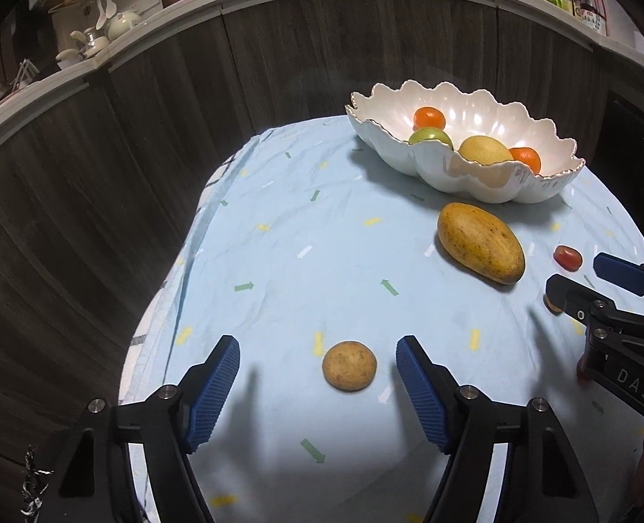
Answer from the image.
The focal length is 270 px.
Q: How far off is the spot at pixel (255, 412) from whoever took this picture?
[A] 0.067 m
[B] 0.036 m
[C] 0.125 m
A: C
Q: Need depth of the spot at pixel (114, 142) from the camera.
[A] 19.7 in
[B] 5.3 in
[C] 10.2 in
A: A
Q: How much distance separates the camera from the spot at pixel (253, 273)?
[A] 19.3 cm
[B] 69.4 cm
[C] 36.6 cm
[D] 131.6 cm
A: A
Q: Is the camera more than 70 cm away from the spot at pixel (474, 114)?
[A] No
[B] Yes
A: A
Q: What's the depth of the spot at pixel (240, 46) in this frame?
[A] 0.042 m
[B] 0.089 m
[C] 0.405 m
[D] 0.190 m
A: C
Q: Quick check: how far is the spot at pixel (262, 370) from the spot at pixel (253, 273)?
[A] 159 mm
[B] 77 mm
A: B
